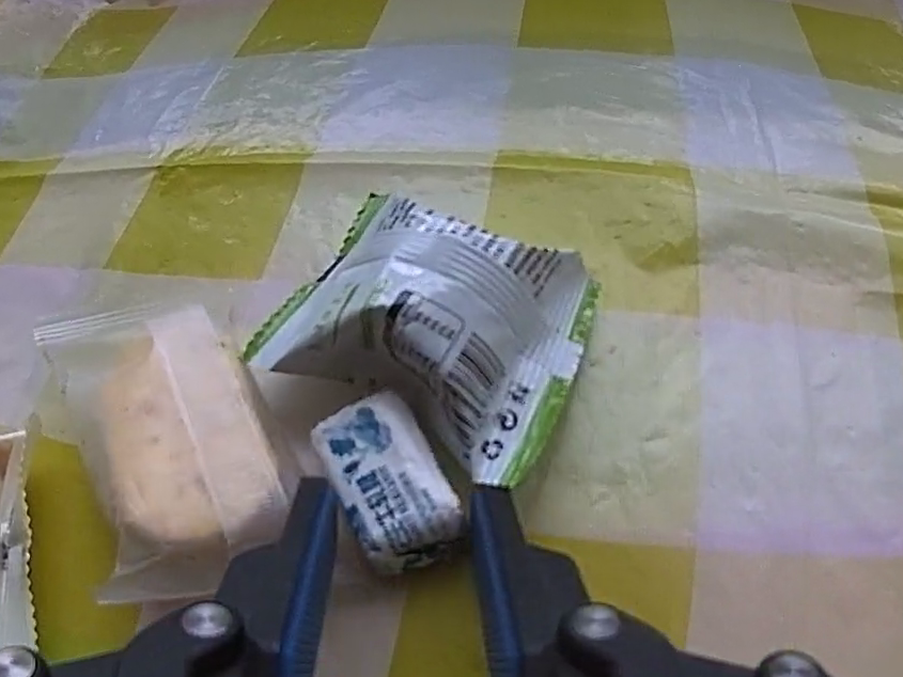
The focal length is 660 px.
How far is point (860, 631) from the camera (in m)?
0.099
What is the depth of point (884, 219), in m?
0.149
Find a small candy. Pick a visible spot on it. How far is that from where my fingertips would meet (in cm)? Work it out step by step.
Where the fingertips would meet: at (411, 513), depth ~ 12.9 cm
Small candy: at (398, 498), depth ~ 11.7 cm
Forward = object depth - fingertip depth = 11.7 - 12.9 = -1.2 cm
Right of the fingertips ~ -0.3 cm
Down from the fingertips ~ -0.6 cm
Distance = sqrt(forward**2 + right**2 + down**2) = sqrt((-1.2)**2 + (-0.3)**2 + (-0.6)**2) = 1.4 cm
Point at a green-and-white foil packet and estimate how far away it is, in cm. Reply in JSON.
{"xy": [463, 319], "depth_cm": 12.3}
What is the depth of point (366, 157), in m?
0.193
